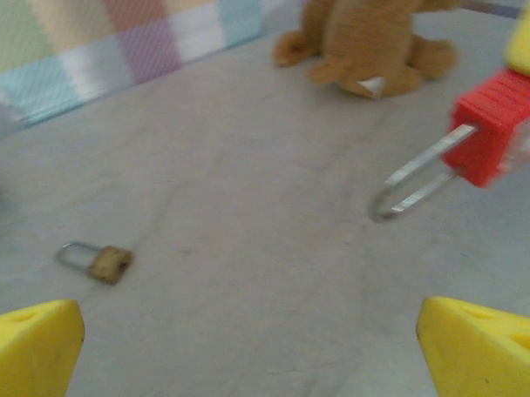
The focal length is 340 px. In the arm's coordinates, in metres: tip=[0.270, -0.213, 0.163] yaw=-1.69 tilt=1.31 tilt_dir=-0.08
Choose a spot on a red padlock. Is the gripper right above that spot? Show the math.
Red padlock: at (484, 144)
Going straight down, the gripper lands: below the image
Gap right in the image ≈ 0.085 m
Gap up in the image ≈ 0.055 m
Image right, in the arm's axes = (cos(yaw), sin(yaw)) = (cos(-1.69), sin(-1.69)) = (-0.119, -0.993)
Image up, in the arm's axes = (-sin(yaw), cos(yaw)) = (0.993, -0.119)
Move = gap right · image right + gap up · image up = 0.085 · (-0.119, -0.993) + 0.055 · (0.993, -0.119) = (0.044, -0.091) m
New position = tip + move = (0.270, -0.213) + (0.044, -0.091) = (0.314, -0.304) m
Distance to move = √(0.044² + (-0.091)²) = 0.101 m
Lined up (within 0.02 m)? 0.101 ≥ 0.02, so no
